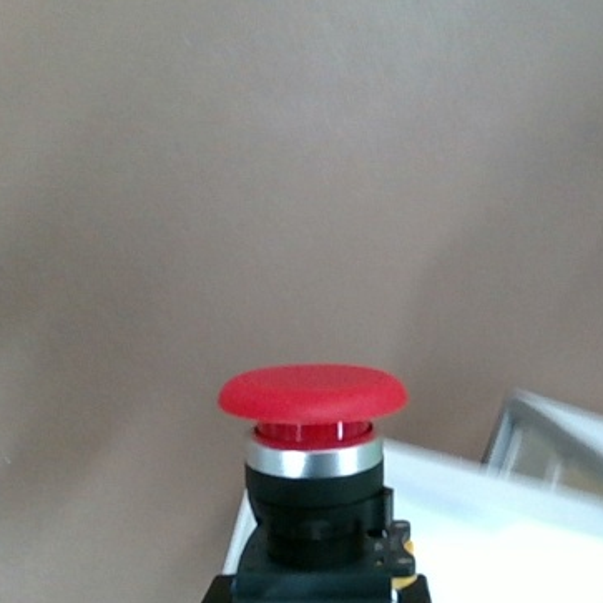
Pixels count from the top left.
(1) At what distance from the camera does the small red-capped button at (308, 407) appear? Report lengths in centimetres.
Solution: That's 13 centimetres.
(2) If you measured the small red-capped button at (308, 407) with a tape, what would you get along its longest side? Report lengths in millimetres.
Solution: Roughly 38 millimetres at its longest.
